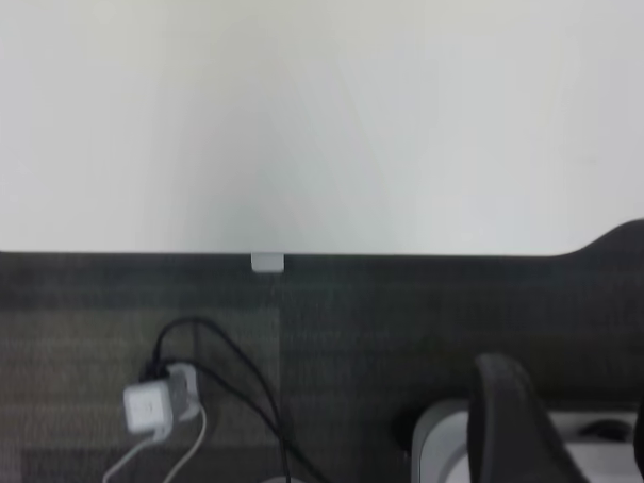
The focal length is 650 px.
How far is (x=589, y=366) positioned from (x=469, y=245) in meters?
0.911

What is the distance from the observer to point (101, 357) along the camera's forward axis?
1268mm

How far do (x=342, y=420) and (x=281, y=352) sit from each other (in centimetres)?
17.3

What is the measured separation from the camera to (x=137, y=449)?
1218 mm

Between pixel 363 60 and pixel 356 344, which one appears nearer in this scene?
pixel 363 60

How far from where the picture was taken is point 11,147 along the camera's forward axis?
17.53 inches

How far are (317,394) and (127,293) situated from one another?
417 mm

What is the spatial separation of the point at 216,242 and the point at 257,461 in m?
0.907

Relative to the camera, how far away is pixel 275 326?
125.2 centimetres

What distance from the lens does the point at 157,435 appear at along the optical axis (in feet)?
3.698

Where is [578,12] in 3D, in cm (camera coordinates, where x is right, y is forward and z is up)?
(17.3, 44.3, 15.4)

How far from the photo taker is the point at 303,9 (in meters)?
0.447

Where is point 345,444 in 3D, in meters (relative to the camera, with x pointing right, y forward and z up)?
(0.044, 1.232, -0.385)

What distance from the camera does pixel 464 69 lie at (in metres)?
0.442

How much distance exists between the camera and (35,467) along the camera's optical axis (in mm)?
1261

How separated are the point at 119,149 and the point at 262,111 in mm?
99

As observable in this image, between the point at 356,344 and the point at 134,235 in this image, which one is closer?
the point at 134,235

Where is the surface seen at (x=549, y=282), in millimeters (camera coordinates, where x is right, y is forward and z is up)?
(433, 1238, -78)

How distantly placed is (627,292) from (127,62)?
1082 millimetres

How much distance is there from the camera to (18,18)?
1.478ft

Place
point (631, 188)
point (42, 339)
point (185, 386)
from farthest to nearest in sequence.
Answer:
point (42, 339) → point (185, 386) → point (631, 188)

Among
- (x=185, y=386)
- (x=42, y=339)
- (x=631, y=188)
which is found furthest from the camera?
(x=42, y=339)

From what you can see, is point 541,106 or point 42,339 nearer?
point 541,106
